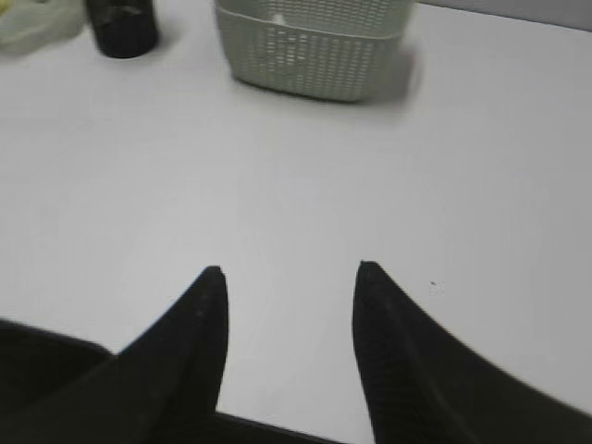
[request] Looking at this photo, what's the depth of pixel <239, 369> (inches)? Digits only.
[reply] 12.7
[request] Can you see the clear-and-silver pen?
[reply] No
[request] Find the basket. Give the pixel, then the depth in inches.
[reply] <310, 41>, 16.8 inches
